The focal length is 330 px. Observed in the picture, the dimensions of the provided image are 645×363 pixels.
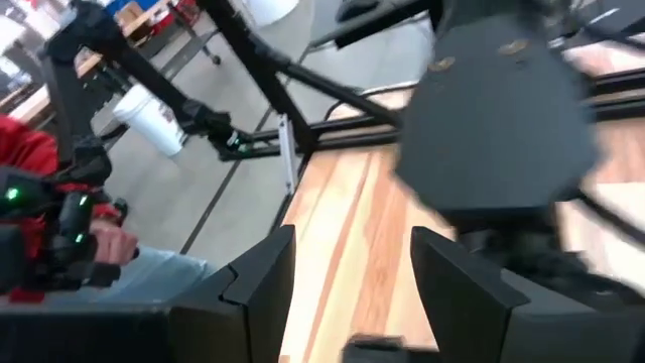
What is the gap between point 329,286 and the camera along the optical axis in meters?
0.47

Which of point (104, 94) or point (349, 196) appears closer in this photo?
point (349, 196)

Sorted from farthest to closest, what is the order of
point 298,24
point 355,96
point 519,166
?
point 298,24 > point 355,96 > point 519,166

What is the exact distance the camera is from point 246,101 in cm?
297.7

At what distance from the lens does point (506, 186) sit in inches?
3.82

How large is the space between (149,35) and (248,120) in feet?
5.96

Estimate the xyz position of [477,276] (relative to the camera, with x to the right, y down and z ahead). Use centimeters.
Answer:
(3.3, 2.0, 6.9)

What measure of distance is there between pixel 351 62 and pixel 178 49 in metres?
2.18

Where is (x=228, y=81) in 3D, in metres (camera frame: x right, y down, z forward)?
(-1.027, -1.110, 3.535)

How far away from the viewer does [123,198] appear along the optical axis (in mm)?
2860

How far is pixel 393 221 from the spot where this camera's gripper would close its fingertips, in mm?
391

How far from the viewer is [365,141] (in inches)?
24.38

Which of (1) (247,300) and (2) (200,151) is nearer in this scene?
(1) (247,300)

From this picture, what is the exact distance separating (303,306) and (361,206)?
178 millimetres

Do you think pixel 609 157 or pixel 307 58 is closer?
pixel 609 157

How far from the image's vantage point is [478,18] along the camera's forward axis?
0.12 metres

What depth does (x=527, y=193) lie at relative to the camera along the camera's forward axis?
0.09 m

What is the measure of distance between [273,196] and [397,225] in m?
0.28

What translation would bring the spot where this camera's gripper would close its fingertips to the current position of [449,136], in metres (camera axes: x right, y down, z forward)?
(0.033, -0.034, 0.001)

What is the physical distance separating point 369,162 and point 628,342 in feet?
1.84

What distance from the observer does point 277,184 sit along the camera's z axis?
2.229 ft

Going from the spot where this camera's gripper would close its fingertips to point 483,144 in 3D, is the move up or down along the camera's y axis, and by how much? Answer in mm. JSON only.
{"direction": "up", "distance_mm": 31}

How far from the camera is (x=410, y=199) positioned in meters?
0.50

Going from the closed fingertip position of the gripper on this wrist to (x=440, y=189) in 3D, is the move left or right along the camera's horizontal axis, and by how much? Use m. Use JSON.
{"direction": "right", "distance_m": 0.028}

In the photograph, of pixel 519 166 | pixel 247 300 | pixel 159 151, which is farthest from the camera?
pixel 159 151

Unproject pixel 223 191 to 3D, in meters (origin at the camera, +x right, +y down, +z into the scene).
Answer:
(-0.671, 0.051, 2.197)

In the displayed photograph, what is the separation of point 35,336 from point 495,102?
12.1cm
